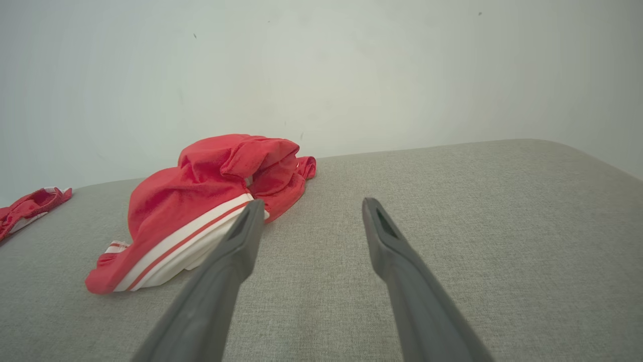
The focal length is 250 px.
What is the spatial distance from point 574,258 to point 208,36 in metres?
0.688

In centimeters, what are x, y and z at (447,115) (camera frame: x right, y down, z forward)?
(28.6, -19.7, 56.0)

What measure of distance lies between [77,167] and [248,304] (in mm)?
866

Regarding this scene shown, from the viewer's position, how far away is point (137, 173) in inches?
27.37

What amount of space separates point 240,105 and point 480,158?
51.4 centimetres

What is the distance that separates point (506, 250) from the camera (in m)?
0.209

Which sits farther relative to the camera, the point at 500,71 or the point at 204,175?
the point at 500,71

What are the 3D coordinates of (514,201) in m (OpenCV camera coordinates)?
(0.207, 0.001, 0.262)

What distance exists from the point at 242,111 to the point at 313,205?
1.336 ft

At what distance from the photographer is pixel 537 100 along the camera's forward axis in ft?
1.730

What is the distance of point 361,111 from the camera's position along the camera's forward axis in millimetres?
571

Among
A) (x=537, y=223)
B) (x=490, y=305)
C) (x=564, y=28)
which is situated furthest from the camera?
(x=564, y=28)

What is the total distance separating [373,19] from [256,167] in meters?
0.434

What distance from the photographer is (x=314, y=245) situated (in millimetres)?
242

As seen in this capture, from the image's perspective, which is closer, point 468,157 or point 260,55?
point 468,157

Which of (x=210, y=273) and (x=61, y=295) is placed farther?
(x=61, y=295)

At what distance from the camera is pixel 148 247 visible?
0.208 metres

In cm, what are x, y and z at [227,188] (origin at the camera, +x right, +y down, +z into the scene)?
(-9.4, -1.2, 23.8)

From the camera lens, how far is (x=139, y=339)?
18.6 cm

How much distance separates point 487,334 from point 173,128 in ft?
2.410

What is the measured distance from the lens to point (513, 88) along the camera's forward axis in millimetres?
521

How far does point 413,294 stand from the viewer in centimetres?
6.7

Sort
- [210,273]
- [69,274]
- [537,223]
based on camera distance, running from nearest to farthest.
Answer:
[210,273] < [537,223] < [69,274]
